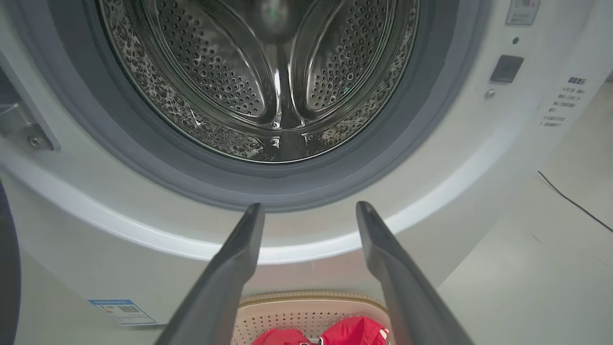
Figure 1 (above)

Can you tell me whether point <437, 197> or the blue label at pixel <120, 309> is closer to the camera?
point <437, 197>
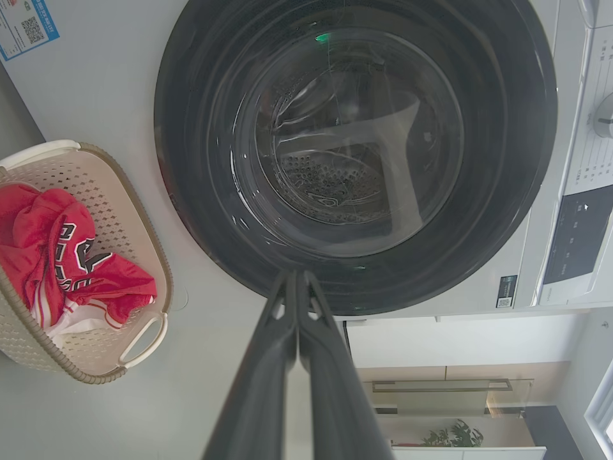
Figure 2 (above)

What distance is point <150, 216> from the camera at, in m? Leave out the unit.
0.448
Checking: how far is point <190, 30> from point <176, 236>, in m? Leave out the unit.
0.271
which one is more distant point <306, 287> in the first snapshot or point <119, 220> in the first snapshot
point <306, 287> in the first snapshot
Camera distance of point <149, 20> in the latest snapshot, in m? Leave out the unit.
0.336
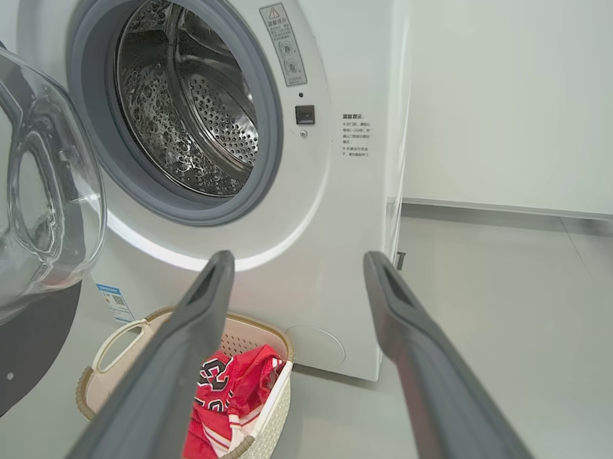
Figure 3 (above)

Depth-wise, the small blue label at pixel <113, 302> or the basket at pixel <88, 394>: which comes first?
basket
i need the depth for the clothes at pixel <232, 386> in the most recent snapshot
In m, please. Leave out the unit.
0.485
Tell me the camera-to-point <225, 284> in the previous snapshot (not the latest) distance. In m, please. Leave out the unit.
0.503
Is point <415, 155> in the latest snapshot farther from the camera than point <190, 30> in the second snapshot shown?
yes
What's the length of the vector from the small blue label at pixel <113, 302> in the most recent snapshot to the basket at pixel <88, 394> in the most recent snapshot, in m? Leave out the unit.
0.255
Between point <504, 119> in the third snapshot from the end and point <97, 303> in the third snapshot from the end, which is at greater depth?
point <97, 303> in the third snapshot from the end
